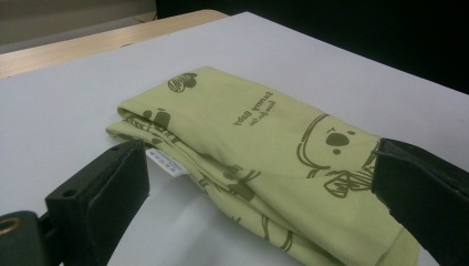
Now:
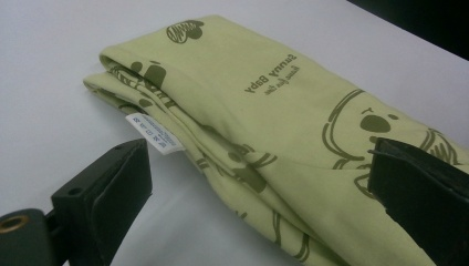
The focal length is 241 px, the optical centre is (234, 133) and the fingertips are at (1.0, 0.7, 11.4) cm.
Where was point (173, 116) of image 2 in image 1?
[178, 149]
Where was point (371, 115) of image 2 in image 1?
[333, 133]
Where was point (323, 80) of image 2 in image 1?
[295, 109]
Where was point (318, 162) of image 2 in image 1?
[294, 173]
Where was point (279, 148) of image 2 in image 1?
[262, 166]
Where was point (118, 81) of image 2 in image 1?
[133, 126]
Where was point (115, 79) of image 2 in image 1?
[131, 125]
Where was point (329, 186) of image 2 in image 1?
[304, 191]
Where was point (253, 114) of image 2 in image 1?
[241, 142]
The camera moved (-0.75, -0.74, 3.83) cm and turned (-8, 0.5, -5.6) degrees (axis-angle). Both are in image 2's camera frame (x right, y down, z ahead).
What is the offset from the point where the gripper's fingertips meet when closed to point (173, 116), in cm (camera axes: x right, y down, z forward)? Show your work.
Match in image 1: (178, 149)
Lens distortion: small
With the camera's turn undone = (178, 149) rotated by (8, -0.5, 5.6) degrees = (176, 110)
Shift in y = 110 - 116 = -6 px, too small to triangulate
Depth by eye ≈ 13.3 cm
Right of the camera = (x - centre x) · depth / focal length = (173 - 234) · 13.3 / 241 = -3.4 cm
Down from the camera = (y - centre y) · depth / focal length = (116 - 133) · 13.3 / 241 = -0.9 cm
Offset = (right, down, depth) - fingertips = (-3.4, -0.9, 13.3) - (1.0, 0.7, 11.4) = (-4.4, -1.6, 1.9) cm
Between the fingers? no
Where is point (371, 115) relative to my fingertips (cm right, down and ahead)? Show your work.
Match in image 1: (333, 133)
Lens distortion: small
With the camera's turn undone = (333, 133) rotated by (8, -0.5, 5.6) degrees = (332, 109)
Shift in x = 332 - 371 = -39 px
Pixels from centre = 332 - 234 = 98 px
Depth = (focal length · move right - pixels from centre · move ahead) / shift = (241 · (-0.75) - 98 · 3.83) / (-39) = (-180.75 - 375.34) / (-39) = -556.09 / (-39) = 14.3 cm
Right of the camera = (x - centre x) · depth / focal length = (371 - 234) · 14.3 / 241 = 8.1 cm
Down from the camera = (y - centre y) · depth / focal length = (115 - 133) · 14.3 / 241 = -1.1 cm
Offset = (right, down, depth) - fingertips = (8.1, -1.1, 14.3) - (1.0, 0.7, 11.4) = (7.1, -1.8, 2.9) cm
Between the fingers? no
